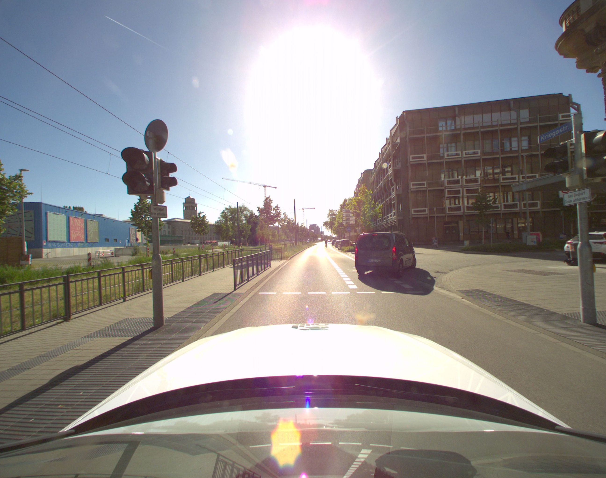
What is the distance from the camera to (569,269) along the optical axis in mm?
8579

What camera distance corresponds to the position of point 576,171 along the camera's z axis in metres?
7.07

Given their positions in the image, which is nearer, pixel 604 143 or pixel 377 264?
pixel 604 143

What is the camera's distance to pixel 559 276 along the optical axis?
7272 millimetres

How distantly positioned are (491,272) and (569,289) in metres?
3.31

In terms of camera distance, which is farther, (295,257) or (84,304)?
(295,257)

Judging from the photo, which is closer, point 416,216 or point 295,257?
point 295,257

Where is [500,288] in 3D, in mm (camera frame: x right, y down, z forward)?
(5357, 1395, 6287)

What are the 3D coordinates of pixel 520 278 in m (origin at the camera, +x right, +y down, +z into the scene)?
(6.97, 1.32, 7.43)

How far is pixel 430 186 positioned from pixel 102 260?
39650 mm

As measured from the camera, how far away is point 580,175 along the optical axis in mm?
6990

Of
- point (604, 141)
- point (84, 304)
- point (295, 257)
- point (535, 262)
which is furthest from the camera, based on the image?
point (295, 257)

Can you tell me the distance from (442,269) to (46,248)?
5070 cm

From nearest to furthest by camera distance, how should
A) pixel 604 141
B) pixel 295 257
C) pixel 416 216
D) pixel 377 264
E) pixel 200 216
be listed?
pixel 604 141
pixel 377 264
pixel 295 257
pixel 200 216
pixel 416 216

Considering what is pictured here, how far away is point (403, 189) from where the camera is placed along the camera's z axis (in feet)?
118

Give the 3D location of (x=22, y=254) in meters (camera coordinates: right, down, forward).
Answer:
(-24.93, 1.41, 19.83)

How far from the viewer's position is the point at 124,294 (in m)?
7.02

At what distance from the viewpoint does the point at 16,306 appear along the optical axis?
649 cm

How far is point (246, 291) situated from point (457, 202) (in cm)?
3838

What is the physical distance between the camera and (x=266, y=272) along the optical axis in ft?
33.7

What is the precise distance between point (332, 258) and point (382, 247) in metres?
8.98

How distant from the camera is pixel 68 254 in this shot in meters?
38.7

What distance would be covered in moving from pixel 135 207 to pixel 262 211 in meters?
11.4
